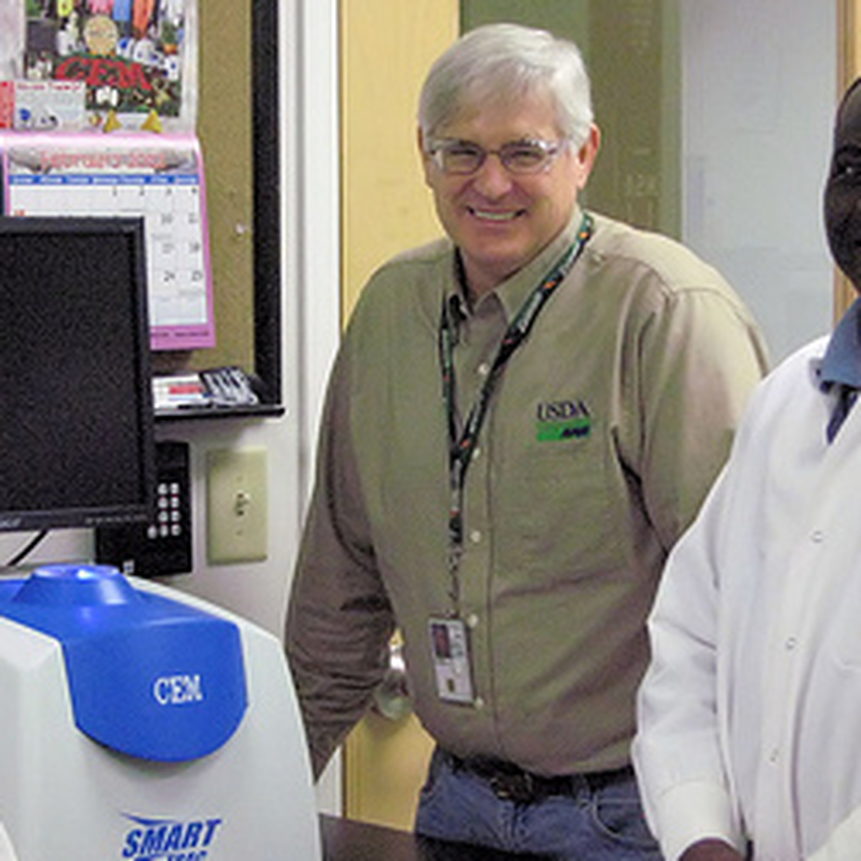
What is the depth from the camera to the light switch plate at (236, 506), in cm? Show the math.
Edges: (236, 447), (236, 565)
True span across the line of sight ≈ 16.3 cm
Span in the image = 565 − 447 = 118 px
Focal length ≈ 2100 px
Distance = focal length × true span / span in the image = 2100 × 16.3 / 118 = 290.1 cm
